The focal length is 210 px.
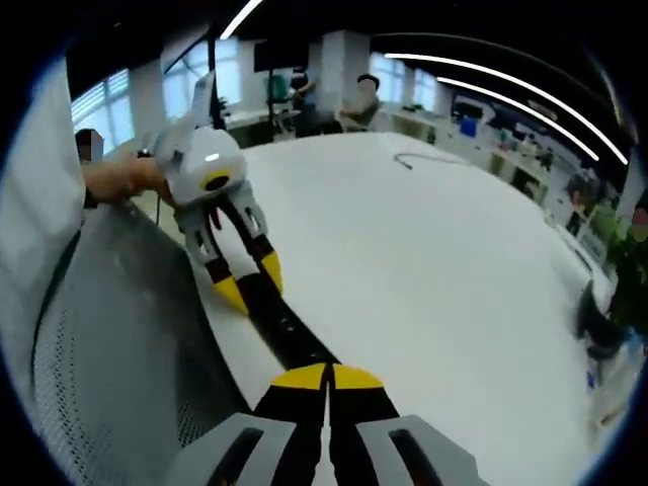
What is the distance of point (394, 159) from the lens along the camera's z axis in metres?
0.625

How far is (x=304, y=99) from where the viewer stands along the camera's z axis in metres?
1.928

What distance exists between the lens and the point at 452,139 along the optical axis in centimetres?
194.9

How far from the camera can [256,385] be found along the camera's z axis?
163mm

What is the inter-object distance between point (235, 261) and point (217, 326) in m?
0.099

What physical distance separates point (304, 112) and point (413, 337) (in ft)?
8.235

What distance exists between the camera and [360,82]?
1.677 metres

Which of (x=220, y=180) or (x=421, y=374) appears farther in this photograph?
(x=421, y=374)

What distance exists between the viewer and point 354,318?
0.720 feet

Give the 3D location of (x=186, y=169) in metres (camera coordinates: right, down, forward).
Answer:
(-0.104, -0.068, 0.126)

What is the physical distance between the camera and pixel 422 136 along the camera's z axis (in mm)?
2590

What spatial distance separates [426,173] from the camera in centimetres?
55.3

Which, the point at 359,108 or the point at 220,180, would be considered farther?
the point at 359,108

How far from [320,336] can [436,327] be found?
5.13 inches

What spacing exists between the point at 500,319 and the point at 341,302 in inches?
8.78

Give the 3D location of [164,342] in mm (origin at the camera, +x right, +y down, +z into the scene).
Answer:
(-152, 79, 150)

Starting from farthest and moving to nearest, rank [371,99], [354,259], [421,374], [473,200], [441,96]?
1. [441,96]
2. [371,99]
3. [473,200]
4. [354,259]
5. [421,374]

